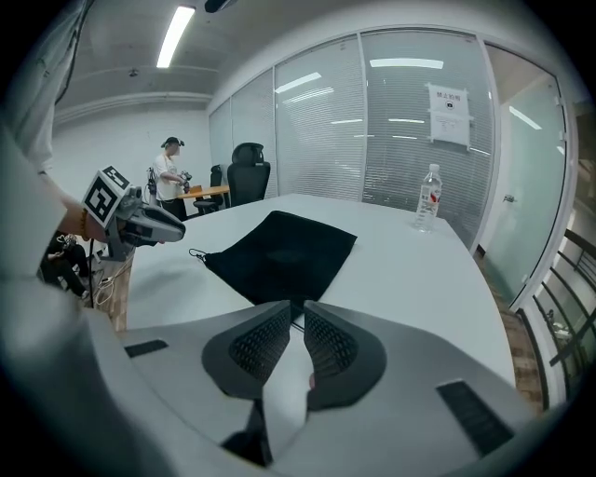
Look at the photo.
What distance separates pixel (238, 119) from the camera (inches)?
71 in

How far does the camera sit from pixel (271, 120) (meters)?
1.47 m

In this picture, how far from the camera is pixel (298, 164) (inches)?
59 in

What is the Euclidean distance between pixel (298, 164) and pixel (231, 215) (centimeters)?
120 cm

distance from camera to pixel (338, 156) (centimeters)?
120 cm

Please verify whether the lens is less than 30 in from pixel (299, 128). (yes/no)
no

